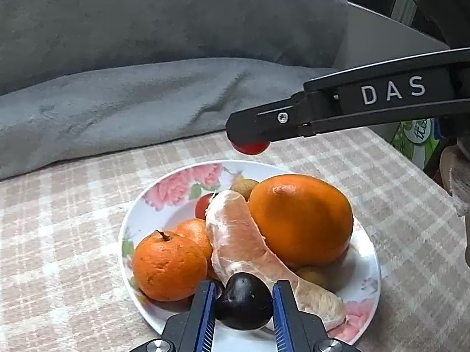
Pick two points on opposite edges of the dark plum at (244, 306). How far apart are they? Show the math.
Actual span ≈ 2.3 cm
Edge pixels: (233, 329), (259, 279)
Span in the image = √((259 - 233)² + (329 - 279)²) = 56 px
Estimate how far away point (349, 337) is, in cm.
15.7
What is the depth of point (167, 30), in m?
0.287
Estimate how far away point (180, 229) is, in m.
0.192
